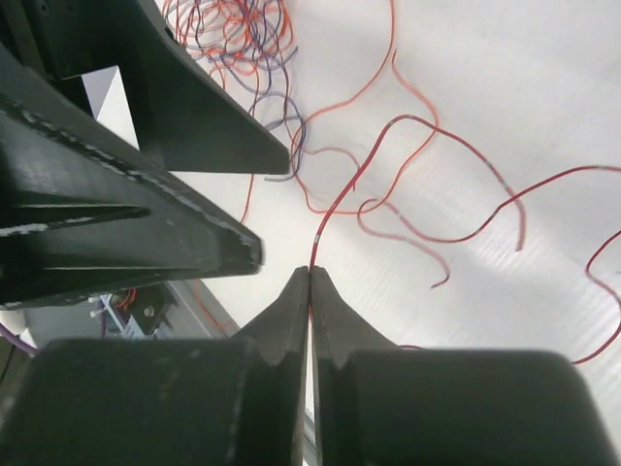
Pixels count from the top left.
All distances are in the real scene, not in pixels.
the point at [525, 71] ↔ the point at [485, 249] distance: 140 mm
the point at [176, 123] depth from viewpoint: 185 mm
the point at [423, 266] depth: 320 mm
real distance the point at [345, 282] to the point at [423, 266]: 75 mm
